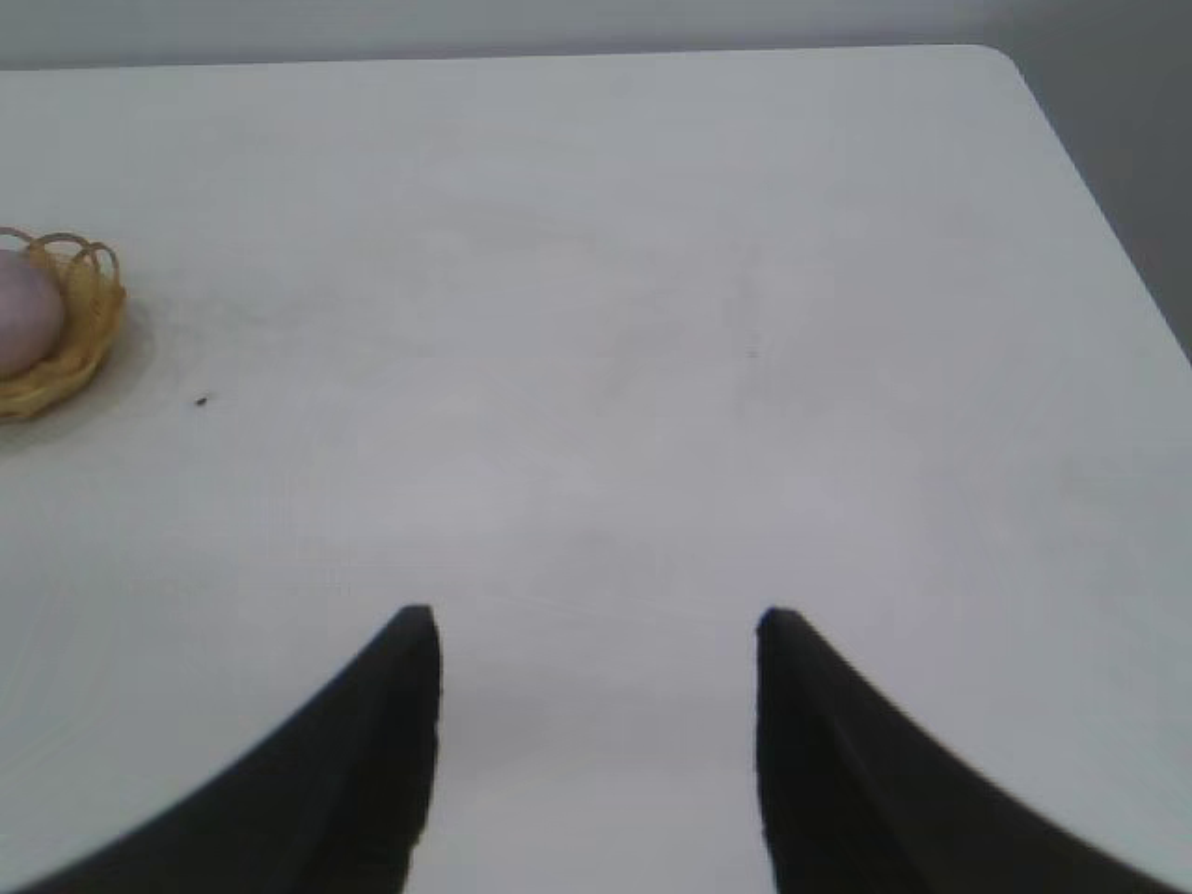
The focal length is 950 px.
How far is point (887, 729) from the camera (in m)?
0.091
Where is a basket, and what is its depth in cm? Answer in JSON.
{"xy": [75, 336], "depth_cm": 31.4}
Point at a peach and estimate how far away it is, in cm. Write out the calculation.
Pixel: (23, 313)
Endpoints: (31, 263), (31, 365)
Size in pixels = 365 − 263 = 102 px
Real size ≈ 3.2 cm
Depth = focal length × real size ÷ size in pixels = 950 × 3.2 ÷ 102 = 29.8 cm
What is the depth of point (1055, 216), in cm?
35.8
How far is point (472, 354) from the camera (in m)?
0.322
